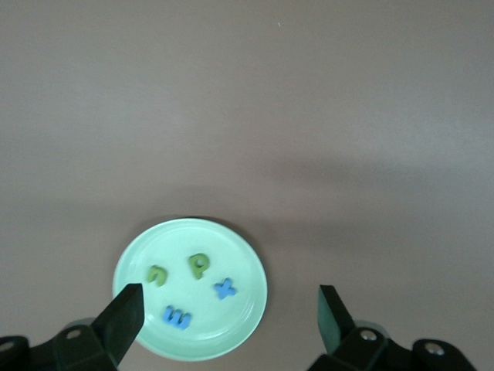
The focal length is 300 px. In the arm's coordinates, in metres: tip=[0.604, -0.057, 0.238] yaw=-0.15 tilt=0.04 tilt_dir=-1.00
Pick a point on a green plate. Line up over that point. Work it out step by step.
Green plate: at (201, 276)
Going straight down, the gripper lands at: (237, 214)
Error right in the picture ≈ -0.050 m
Error up in the picture ≈ -0.084 m
Picture right, in the arm's axes = (cos(yaw), sin(yaw)) = (cos(-0.15), sin(-0.15)) = (0.989, -0.149)
Picture up, in the arm's axes = (-sin(yaw), cos(yaw)) = (0.149, 0.989)
Move = error right * picture right + error up * picture up = -0.050 * (0.989, -0.149) + (-0.084) * (0.149, 0.989) = (-0.062, -0.076) m
Goal = tip + move = (0.604, -0.057) + (-0.062, -0.076) = (0.542, -0.133) m
Length of the move = sqrt((-0.062)^2 + (-0.076)^2) = 0.098 m
Lined up already (within 0.02 m)? 0.098 >= 0.02, so no
